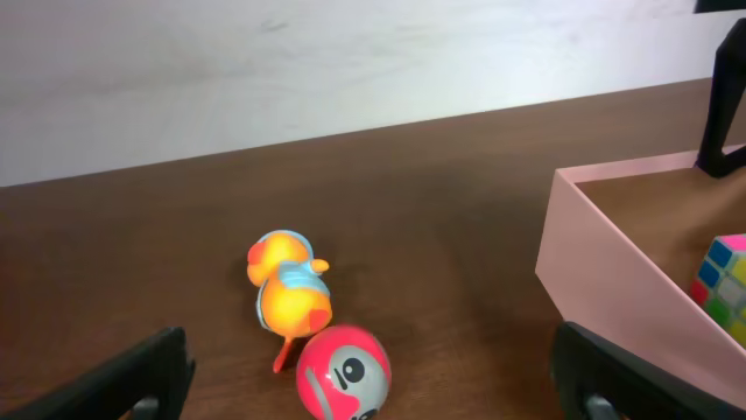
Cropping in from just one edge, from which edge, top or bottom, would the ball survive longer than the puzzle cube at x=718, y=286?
Top.
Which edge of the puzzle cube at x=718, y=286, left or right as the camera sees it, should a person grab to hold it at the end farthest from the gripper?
Right.
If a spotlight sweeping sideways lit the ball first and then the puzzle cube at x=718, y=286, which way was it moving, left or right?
Right.
